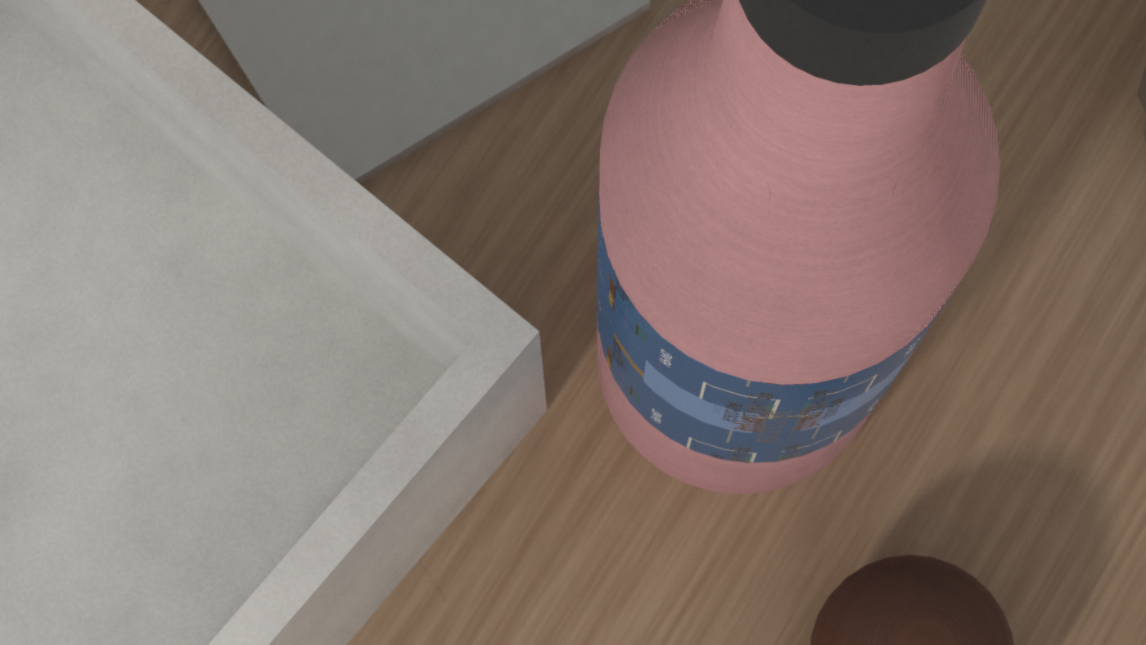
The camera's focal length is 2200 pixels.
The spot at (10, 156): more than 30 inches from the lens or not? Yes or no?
No.
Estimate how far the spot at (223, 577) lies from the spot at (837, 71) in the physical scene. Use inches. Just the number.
9.5
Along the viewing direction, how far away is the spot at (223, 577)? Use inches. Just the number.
17.8
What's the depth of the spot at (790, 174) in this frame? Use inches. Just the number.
11.3
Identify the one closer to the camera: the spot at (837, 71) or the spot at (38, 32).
spot at (837, 71)
